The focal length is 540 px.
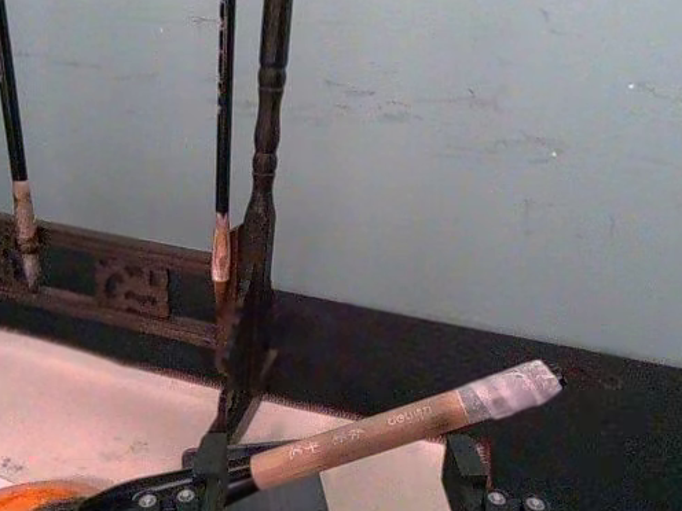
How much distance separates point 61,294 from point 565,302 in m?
0.376

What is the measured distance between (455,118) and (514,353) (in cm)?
18.9

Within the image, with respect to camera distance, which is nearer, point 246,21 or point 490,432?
point 490,432

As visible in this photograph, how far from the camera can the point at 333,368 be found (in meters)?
0.389

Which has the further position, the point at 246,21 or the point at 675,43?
the point at 246,21

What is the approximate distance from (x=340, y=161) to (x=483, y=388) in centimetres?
28.4

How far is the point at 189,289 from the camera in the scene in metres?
0.330

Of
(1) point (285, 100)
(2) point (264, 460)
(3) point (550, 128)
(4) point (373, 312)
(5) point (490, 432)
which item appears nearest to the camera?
(2) point (264, 460)

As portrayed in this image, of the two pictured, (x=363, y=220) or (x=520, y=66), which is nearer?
(x=520, y=66)

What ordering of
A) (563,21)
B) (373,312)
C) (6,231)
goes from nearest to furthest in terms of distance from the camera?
(6,231) < (563,21) < (373,312)

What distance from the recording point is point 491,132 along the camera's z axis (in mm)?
410

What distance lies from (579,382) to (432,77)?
25.0 centimetres

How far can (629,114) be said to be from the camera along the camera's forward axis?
15.21 inches

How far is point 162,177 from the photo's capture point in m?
0.479

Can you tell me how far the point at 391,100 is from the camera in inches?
16.34

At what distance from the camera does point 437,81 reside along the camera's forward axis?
0.404 metres

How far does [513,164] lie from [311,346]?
0.205m

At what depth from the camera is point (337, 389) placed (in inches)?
14.50

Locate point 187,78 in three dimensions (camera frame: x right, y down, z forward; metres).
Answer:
(-0.125, -0.143, 0.439)

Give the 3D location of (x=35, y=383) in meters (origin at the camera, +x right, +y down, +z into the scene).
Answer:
(-0.197, 0.083, 0.334)

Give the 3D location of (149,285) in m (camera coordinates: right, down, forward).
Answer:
(-0.111, 0.017, 0.308)

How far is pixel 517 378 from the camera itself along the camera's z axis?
0.615ft

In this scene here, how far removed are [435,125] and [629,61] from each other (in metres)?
0.131
